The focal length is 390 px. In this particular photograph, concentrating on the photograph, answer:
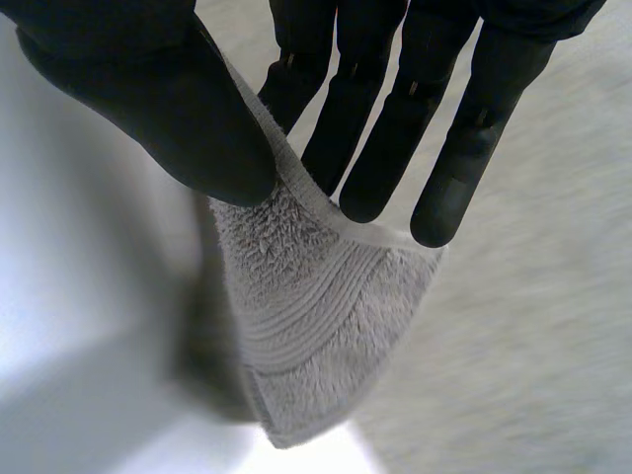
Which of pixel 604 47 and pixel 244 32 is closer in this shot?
pixel 604 47

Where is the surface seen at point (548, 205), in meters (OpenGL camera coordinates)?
(0.310, 0.037, -0.507)

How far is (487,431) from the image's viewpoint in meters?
0.553

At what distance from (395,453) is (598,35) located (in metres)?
0.640

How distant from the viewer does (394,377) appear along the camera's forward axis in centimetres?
59.0

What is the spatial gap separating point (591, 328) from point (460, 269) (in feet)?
0.579

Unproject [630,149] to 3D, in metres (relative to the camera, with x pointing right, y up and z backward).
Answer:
(0.391, 0.103, -0.473)

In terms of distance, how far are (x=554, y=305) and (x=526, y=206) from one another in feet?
0.447

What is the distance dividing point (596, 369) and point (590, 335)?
0.046 m

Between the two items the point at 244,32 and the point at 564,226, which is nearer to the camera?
the point at 564,226

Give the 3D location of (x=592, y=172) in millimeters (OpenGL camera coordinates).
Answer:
(356, 78, -489)

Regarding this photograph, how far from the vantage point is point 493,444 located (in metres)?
0.552

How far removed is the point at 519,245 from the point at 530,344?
13.6 cm

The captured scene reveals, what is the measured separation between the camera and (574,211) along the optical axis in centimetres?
49.8

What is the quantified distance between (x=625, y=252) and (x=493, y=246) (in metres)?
0.154

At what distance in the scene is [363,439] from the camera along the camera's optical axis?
584 millimetres

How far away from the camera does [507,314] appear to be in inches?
20.94

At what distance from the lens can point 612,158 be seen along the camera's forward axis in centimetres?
48.0

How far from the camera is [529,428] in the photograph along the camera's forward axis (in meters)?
0.535

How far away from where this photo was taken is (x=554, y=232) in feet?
1.663

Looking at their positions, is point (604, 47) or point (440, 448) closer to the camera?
point (604, 47)
